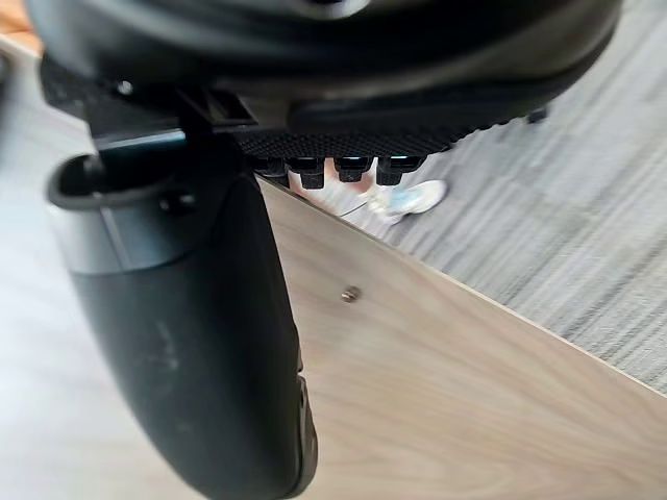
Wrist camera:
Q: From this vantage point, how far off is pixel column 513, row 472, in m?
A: Approximately 0.238 metres.
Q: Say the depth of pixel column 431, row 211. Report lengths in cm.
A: Roughly 114.6 centimetres from the viewpoint.
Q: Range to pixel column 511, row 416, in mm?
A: Roughly 213 millimetres.
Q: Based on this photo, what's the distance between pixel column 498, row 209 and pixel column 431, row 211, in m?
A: They're about 0.283 metres apart.
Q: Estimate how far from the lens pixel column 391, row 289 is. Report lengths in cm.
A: 15.4 centimetres, roughly.
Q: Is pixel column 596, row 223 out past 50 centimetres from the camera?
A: yes
